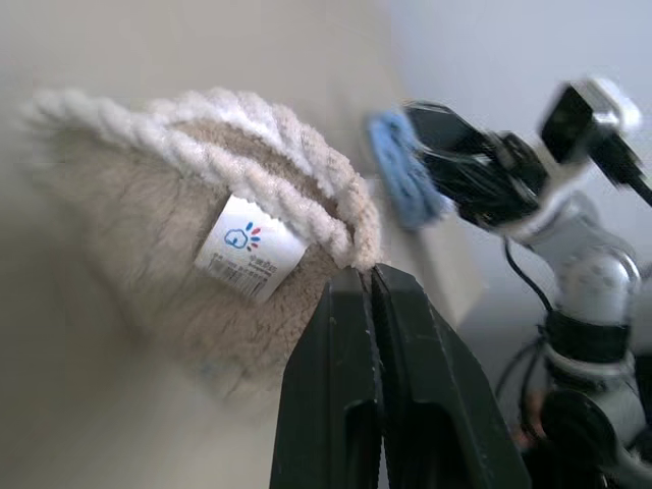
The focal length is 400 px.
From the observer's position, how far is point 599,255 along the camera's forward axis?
0.305 metres

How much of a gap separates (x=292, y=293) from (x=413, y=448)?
2.72 inches

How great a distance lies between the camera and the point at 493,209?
0.283m

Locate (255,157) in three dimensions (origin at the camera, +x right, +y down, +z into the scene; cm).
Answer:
(-1.9, -2.4, 10.8)

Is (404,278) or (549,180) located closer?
(404,278)

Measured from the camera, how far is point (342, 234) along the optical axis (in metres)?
0.100

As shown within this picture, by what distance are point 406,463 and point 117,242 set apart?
0.372 feet

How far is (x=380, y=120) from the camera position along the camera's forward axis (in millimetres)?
470

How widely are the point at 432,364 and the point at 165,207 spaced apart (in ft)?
0.308

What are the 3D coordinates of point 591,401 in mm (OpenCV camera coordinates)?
(218, 129, 326)

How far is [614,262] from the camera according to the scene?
0.986 ft

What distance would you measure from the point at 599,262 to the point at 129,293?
32.4cm

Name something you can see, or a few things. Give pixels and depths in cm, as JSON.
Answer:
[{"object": "small white label", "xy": [250, 248], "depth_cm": 11.9}]

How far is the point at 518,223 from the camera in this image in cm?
28.5

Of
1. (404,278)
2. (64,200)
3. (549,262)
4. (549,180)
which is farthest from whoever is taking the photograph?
(549,262)

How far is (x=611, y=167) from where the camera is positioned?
245 millimetres

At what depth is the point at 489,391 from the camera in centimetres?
6.2

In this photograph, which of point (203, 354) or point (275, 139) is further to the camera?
point (203, 354)
